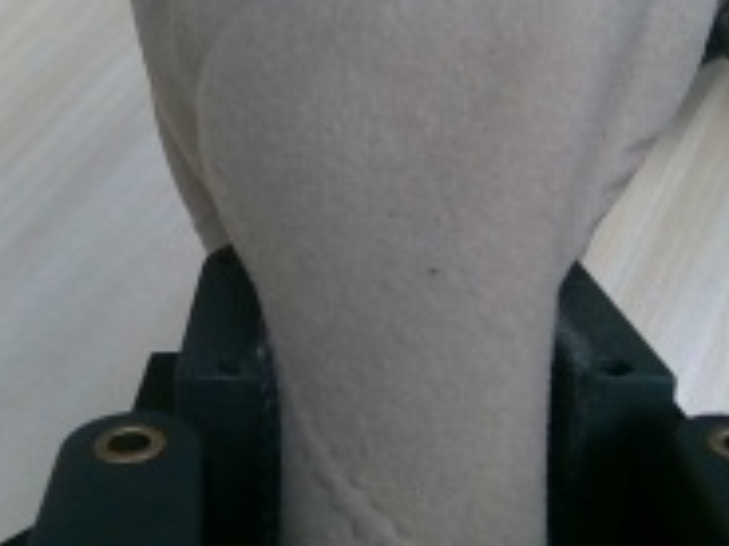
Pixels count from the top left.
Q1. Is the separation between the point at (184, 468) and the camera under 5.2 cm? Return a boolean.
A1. false

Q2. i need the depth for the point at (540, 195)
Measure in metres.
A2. around 0.084 m

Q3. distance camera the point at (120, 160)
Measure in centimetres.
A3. around 25.0 cm

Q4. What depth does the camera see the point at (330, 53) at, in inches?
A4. around 3.3 in

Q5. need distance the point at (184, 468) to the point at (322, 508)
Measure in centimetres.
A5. around 1.7 cm

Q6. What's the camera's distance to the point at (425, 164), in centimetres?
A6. around 8.3 cm

